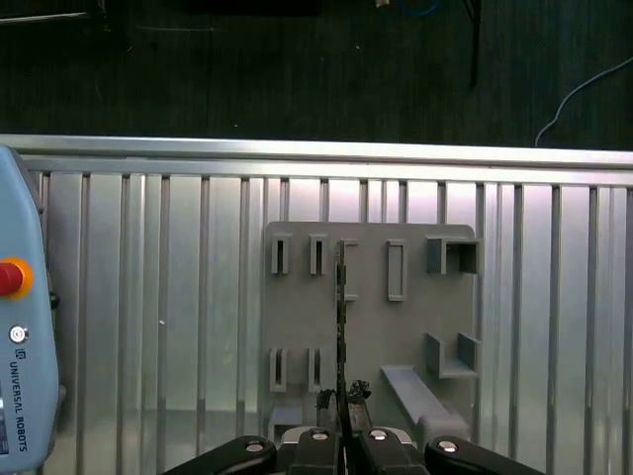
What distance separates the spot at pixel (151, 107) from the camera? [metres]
1.161 metres
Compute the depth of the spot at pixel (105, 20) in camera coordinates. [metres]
1.153 metres
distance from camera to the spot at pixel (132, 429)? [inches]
15.2 inches
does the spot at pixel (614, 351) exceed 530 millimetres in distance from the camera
no
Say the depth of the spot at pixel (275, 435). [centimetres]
35.2 centimetres
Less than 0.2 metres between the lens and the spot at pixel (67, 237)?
no
